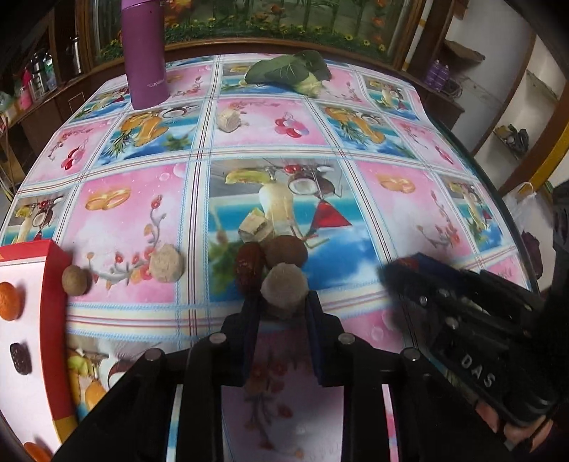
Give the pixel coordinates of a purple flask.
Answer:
[144,53]

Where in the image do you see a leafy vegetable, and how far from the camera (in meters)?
(288,73), 0.270 meters

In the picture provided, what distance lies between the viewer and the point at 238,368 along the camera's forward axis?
0.067 meters

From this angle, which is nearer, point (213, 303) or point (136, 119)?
point (213, 303)

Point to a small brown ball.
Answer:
(75,280)

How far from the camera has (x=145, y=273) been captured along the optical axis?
0.125 metres

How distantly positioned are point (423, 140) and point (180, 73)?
1.515 ft

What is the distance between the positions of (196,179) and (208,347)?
5.58 inches

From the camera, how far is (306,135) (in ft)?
0.740

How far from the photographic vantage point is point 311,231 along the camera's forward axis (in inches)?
6.30

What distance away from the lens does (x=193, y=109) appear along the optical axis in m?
0.235

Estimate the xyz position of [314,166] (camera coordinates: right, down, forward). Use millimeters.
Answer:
(31, -70, 198)

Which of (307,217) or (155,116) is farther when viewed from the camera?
(155,116)

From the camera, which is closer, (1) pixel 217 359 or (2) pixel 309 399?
(1) pixel 217 359

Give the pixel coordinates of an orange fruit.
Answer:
(9,301)

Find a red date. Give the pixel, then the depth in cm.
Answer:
(248, 266), 12.4 cm

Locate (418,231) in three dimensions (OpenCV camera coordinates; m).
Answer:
(0.128, -0.009, 0.179)

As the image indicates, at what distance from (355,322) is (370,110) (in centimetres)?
35.3

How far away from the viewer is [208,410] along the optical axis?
0.044 metres

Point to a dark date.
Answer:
(20, 358)

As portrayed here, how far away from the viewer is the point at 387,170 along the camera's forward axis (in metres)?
0.219

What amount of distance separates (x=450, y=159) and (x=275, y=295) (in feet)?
1.282

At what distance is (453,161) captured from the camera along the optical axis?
0.948 feet
